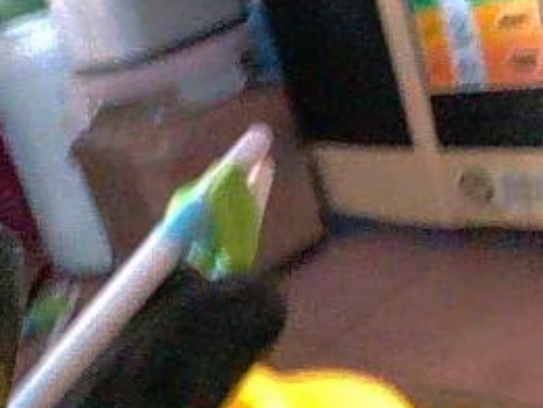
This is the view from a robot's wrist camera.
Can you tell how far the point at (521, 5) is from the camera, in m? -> It's about 0.354 metres away.
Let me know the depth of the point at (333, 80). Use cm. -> 45.5 centimetres from the camera.
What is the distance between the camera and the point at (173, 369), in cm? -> About 16.3 centimetres from the camera.
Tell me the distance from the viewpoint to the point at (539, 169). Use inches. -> Looks like 15.0 inches.
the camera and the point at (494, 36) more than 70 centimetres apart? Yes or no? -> no
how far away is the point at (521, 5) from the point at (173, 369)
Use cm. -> Around 25.5 centimetres.
